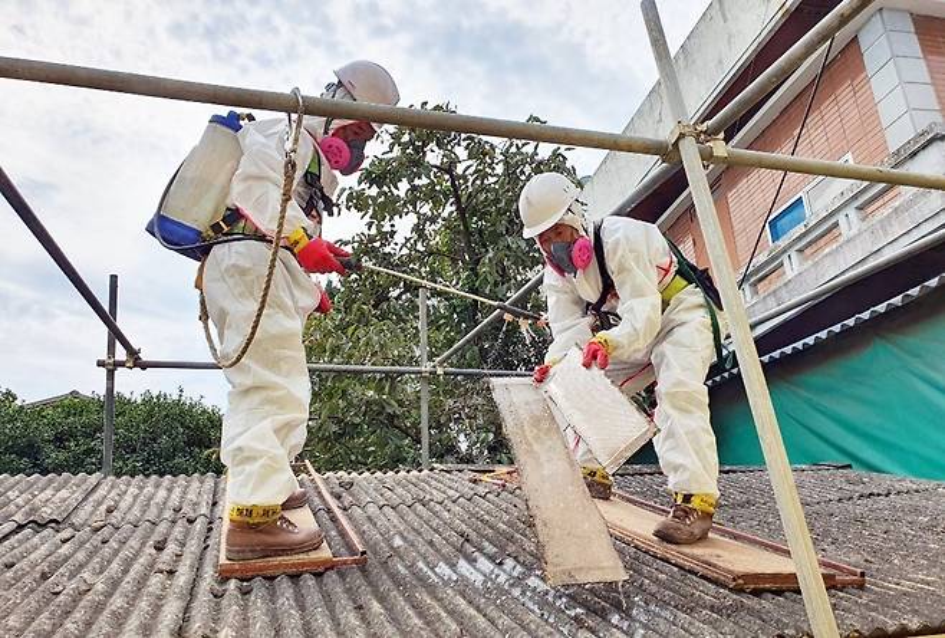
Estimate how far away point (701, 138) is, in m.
2.176
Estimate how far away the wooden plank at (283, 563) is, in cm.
222.5
